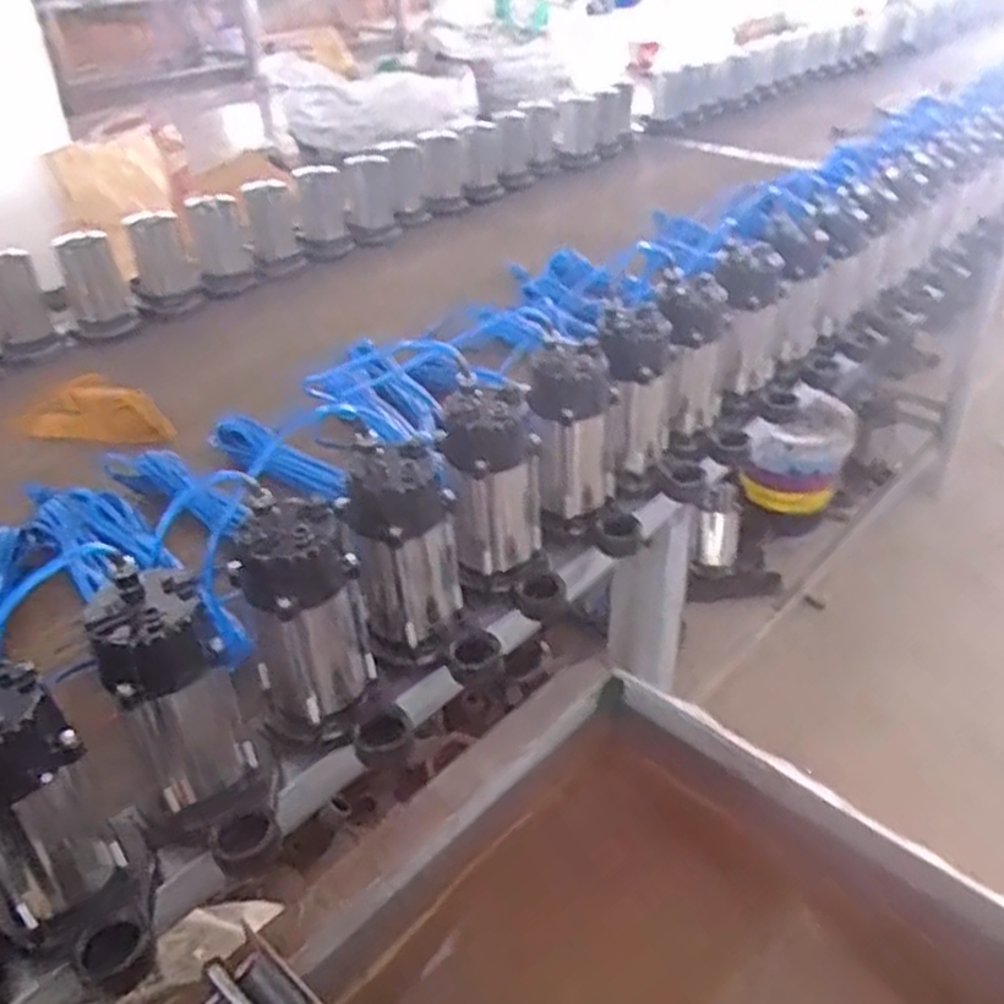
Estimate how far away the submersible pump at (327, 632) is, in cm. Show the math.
Endpoints: (257, 487), (335, 744)
True span ≈ 24.6 cm
Span in pixels = √((335 - 257)² + (744 - 487)²) = 269 px
Focal length ≈ 900 px
Distance = focal length · true span / span in pixels = 900 · 24.6 / 269 = 82.3 cm
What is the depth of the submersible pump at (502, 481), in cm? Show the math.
Endpoints: (474, 375), (518, 609)
True span ≈ 26.2 cm
Span in pixels = √((518 - 474)² + (609 - 375)²) = 238 px
Distance = focal length · true span / span in pixels = 900 · 26.2 / 238 = 99.1 cm
